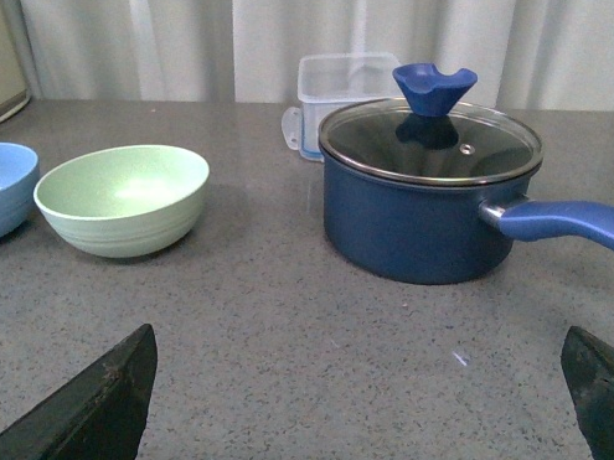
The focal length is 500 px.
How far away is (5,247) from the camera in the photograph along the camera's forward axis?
1.335ft

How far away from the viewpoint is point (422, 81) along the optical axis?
346 mm

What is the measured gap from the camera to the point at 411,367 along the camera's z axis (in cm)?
29.0

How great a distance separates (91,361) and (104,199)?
18.1 centimetres

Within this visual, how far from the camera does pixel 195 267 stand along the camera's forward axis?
38.0 centimetres

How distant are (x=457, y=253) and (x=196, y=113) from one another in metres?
0.492

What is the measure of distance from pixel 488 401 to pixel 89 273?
291mm

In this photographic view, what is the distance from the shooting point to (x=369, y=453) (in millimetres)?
242

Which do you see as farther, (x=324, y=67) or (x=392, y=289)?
(x=324, y=67)

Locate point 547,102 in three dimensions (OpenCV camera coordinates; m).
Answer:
(0.351, -0.186, 0.713)

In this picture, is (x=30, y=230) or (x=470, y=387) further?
(x=30, y=230)

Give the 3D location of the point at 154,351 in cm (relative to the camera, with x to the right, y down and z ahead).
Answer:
(-3.1, 2.5, 10.1)

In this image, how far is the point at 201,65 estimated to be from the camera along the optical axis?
2.383 ft

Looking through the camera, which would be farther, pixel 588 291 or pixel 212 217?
pixel 212 217

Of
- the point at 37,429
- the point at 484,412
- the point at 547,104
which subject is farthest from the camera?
the point at 547,104

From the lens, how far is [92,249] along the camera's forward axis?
370mm

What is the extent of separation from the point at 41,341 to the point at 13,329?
1.08 inches

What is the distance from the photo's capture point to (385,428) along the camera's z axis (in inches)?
10.02

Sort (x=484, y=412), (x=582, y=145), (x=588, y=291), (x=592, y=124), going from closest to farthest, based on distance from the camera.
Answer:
1. (x=484, y=412)
2. (x=588, y=291)
3. (x=582, y=145)
4. (x=592, y=124)

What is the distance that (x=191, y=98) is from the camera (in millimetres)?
751

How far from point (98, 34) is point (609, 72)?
0.735 metres

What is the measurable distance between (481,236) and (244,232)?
194mm

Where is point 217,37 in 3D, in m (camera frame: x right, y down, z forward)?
(-0.131, -0.282, 0.721)
